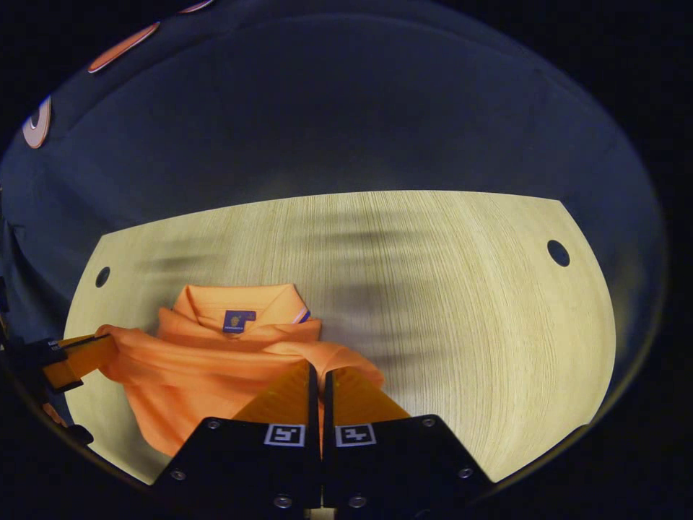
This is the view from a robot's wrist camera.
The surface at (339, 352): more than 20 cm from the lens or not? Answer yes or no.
No
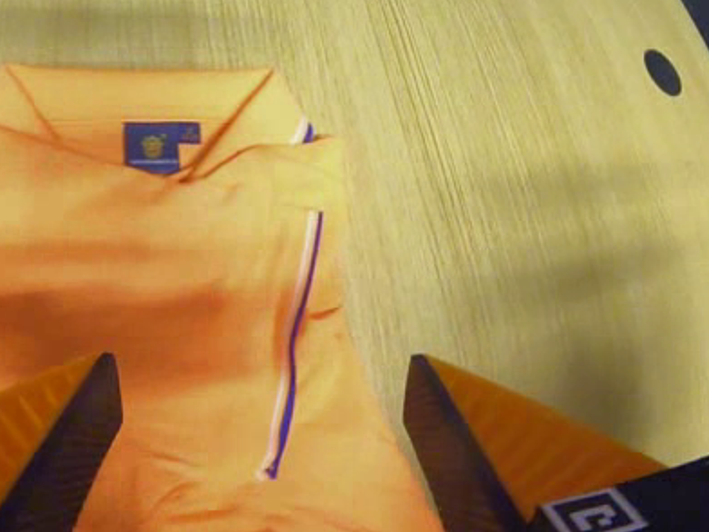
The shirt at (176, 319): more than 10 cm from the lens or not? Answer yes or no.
Yes
